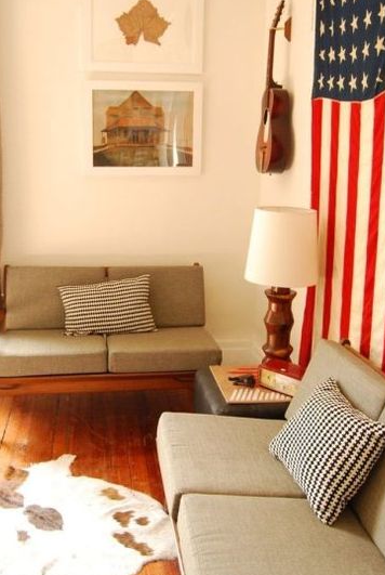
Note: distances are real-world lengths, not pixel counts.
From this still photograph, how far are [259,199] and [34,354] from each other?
5.86 feet

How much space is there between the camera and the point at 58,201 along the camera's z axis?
4.01 meters

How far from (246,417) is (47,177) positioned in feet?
6.80

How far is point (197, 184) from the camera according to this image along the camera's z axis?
4125 millimetres

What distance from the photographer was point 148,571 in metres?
2.41

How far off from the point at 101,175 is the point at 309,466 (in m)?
2.46

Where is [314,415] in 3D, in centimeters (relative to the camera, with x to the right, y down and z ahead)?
(42, 44, 223)

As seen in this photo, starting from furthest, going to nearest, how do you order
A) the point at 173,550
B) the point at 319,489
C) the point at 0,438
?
the point at 0,438
the point at 173,550
the point at 319,489

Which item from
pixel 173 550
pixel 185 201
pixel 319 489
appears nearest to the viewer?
pixel 319 489

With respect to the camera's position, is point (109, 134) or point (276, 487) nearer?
point (276, 487)

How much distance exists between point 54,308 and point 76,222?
59 cm

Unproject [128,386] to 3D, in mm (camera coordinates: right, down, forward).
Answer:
(-347, 528, 3479)

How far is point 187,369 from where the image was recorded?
3483 mm

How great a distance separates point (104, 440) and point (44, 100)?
80.5 inches

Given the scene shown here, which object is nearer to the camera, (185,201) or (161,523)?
(161,523)

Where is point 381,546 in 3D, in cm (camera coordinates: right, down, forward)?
(55, 75, 190)

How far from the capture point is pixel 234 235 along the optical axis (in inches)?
167

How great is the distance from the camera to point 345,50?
272cm

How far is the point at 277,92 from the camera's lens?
11.4 feet

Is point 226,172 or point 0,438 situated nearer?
point 0,438

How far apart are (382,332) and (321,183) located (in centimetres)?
89

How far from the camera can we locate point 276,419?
2.76m

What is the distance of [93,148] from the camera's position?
3934 millimetres
